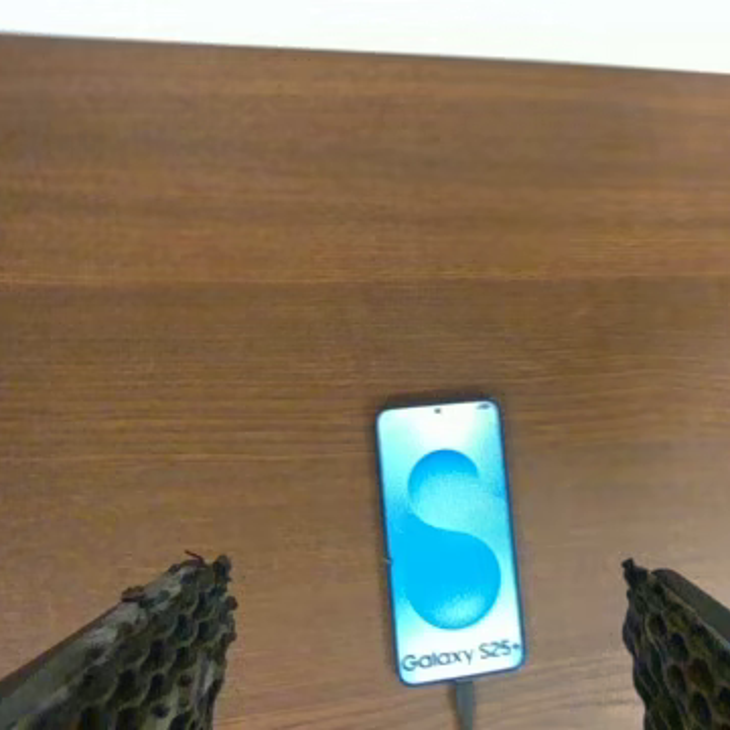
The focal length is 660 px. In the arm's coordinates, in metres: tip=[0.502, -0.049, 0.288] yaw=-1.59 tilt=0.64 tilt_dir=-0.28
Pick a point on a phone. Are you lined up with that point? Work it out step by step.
Phone: at (447, 505)
Spot straight below the gripper: (342, 500)
Error right in the picture ~ 0.060 m
Error up in the picture ~ -0.003 m
Picture right, in the arm's axes = (cos(yaw), sin(yaw)) = (cos(-1.59), sin(-1.59)) = (-0.019, -1.000)
Picture up, in the arm's axes = (-sin(yaw), cos(yaw)) = (1.000, -0.019)
Move = error right * picture right + error up * picture up = 0.060 * (-0.019, -1.000) + (-0.003) * (1.000, -0.019) = (-0.004, -0.060) m
Goal = tip + move = (0.502, -0.049) + (-0.004, -0.060) = (0.498, -0.109) m
Distance to move = sqrt((-0.004)**2 + (-0.060)**2) = 0.060 m
Lined up (within 0.02 m)? 0.060 >= 0.02, so no
